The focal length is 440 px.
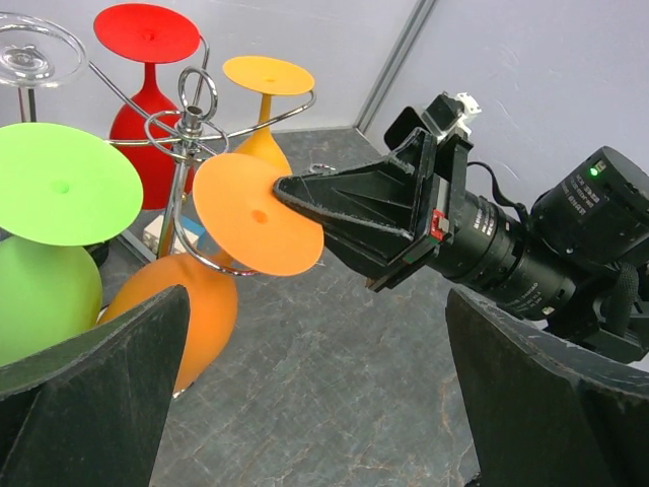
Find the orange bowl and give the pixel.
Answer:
[193,315]

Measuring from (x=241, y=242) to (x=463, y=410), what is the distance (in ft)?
1.809

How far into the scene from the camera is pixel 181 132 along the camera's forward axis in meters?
0.293

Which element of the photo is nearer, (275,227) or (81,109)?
(275,227)

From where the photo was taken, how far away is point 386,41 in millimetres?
941

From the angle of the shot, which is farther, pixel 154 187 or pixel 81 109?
pixel 81 109

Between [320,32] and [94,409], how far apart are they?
86.0cm

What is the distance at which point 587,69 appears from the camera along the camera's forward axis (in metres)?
0.715

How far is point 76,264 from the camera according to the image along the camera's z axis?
25.0 cm

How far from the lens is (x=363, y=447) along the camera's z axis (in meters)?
0.541

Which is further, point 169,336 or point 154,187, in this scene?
point 154,187

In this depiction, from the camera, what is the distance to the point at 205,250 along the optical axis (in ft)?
0.709

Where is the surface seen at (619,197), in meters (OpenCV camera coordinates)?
(0.161, -0.025, 0.237)

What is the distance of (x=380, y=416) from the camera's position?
0.578 meters

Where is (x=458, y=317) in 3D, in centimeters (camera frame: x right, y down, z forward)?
(4.2, 2.3, 13.7)

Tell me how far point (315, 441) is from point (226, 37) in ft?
2.080

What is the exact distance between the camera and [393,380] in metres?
0.624

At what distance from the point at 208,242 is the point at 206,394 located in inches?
13.78
